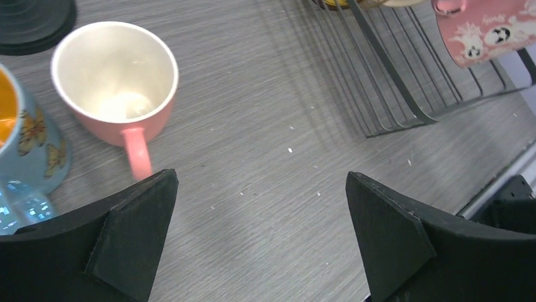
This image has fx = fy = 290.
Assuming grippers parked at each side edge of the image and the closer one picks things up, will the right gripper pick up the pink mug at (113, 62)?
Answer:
no
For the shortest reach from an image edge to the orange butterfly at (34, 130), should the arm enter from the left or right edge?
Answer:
left
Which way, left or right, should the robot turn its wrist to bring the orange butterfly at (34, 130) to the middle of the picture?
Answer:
left
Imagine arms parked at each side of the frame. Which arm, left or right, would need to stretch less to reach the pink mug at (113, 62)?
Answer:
left
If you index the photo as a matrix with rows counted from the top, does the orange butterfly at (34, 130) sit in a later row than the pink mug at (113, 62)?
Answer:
yes
